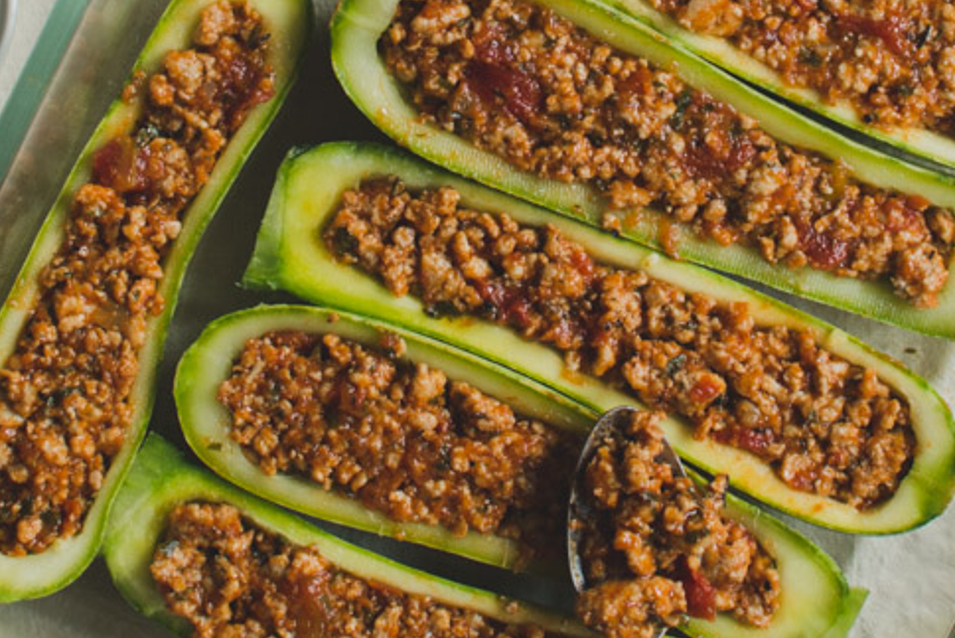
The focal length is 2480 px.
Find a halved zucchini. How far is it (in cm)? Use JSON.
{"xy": [541, 364], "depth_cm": 59.8}
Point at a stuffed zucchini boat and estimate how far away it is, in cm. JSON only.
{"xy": [614, 336], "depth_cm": 59.5}
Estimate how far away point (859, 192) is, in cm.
60.0
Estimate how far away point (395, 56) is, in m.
0.595
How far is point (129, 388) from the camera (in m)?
0.593
